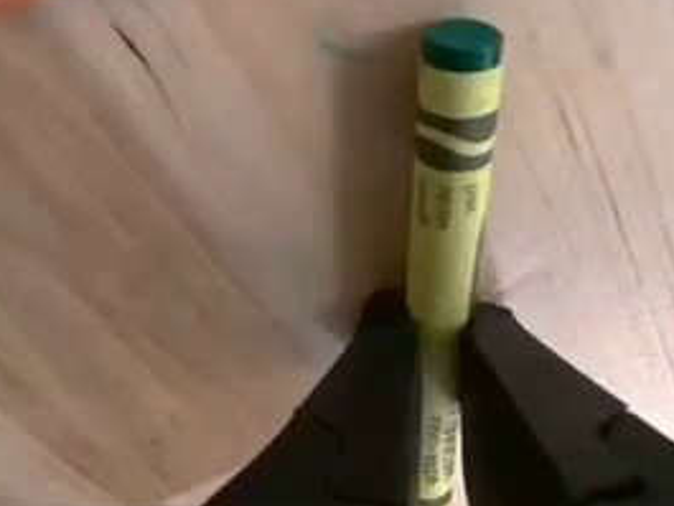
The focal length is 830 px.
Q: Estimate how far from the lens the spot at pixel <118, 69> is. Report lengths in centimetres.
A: 8.2 cm from the camera.
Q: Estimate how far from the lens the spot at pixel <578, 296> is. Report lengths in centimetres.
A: 10.9 cm from the camera.
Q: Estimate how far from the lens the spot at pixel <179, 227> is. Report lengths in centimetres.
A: 9.5 cm from the camera.
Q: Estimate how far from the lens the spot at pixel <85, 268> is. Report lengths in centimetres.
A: 9.6 cm from the camera.
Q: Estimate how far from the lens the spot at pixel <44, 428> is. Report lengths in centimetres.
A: 11.1 cm from the camera.
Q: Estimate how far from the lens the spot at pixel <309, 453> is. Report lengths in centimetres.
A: 6.7 cm from the camera.
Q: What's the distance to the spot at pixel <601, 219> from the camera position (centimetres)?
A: The depth is 10.2 cm.
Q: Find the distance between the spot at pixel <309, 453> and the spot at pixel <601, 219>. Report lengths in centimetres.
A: Close to 5.4 cm.
